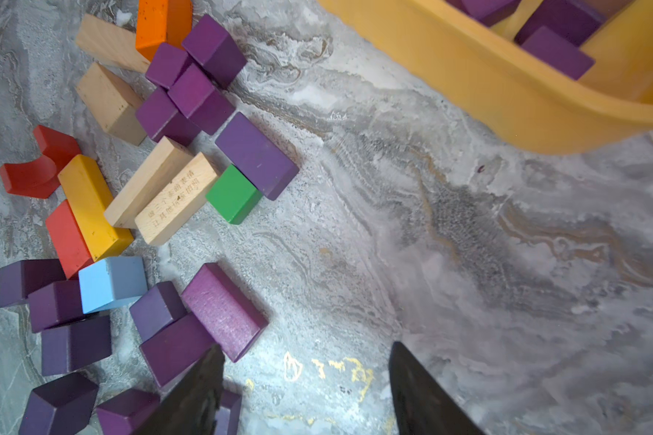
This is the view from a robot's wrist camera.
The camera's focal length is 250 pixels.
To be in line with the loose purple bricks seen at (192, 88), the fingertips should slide 8.0 centimetres left.
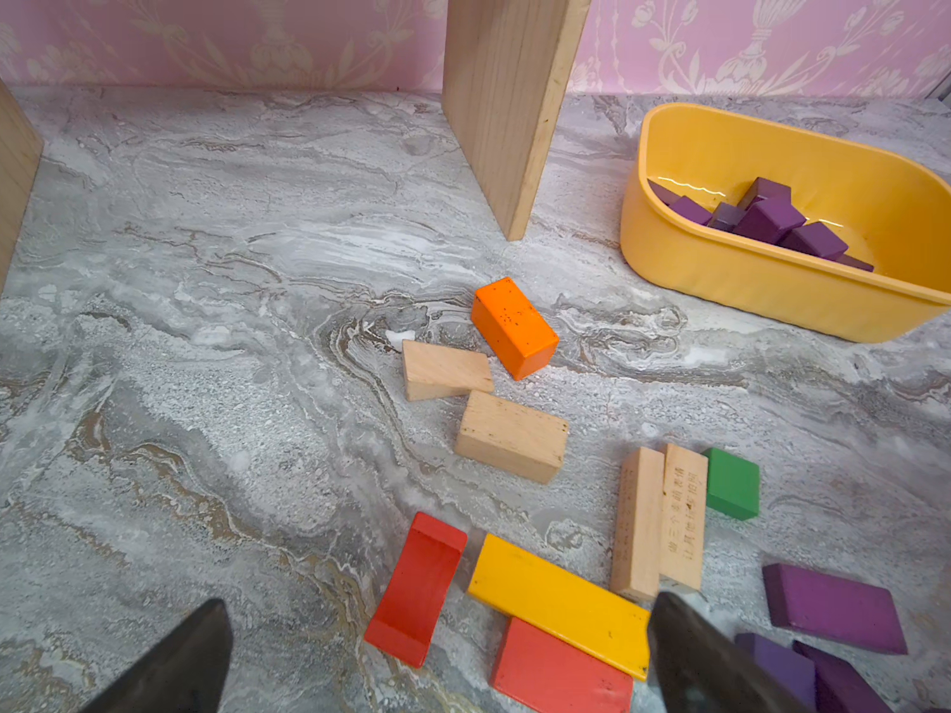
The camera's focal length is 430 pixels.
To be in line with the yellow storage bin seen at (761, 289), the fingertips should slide 23.4 centimetres right.
